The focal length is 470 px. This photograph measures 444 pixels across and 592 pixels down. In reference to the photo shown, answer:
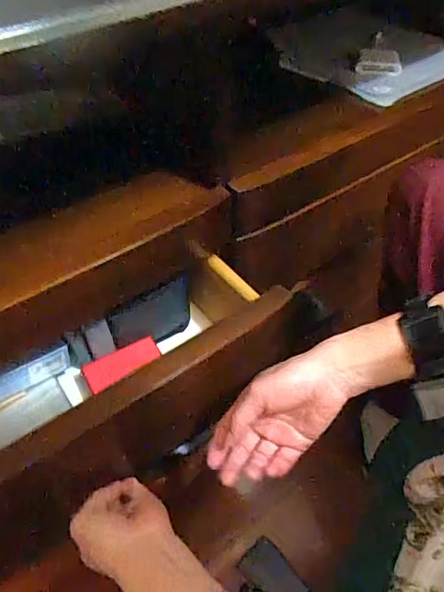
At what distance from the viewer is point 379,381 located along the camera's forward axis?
1.282 feet

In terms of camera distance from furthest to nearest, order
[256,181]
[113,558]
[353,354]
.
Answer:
[256,181] → [353,354] → [113,558]

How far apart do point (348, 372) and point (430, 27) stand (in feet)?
1.843

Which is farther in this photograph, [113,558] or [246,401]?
[246,401]

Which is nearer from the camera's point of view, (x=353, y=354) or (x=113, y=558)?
(x=113, y=558)

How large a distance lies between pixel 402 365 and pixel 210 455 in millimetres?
179

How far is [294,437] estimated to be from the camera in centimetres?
42.0

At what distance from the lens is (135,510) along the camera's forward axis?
39.4 centimetres

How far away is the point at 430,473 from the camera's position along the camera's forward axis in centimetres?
41.0

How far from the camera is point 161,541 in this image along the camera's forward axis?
35.8cm

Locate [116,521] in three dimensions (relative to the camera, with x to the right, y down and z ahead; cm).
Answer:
(-8.3, 17.8, 37.2)

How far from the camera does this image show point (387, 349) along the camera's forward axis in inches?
15.06

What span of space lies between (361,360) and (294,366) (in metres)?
0.053

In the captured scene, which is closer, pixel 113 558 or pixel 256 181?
pixel 113 558

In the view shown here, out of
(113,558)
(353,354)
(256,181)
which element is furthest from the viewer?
(256,181)

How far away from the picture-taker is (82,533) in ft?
1.186

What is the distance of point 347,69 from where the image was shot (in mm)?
636

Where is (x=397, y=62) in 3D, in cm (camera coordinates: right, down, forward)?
(24.1, -32.0, 64.9)

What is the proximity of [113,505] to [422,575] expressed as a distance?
242 millimetres

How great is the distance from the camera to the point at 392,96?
610 millimetres

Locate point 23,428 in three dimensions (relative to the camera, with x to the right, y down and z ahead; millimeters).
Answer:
(-208, 139, 492)

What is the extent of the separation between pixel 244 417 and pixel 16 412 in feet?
0.832
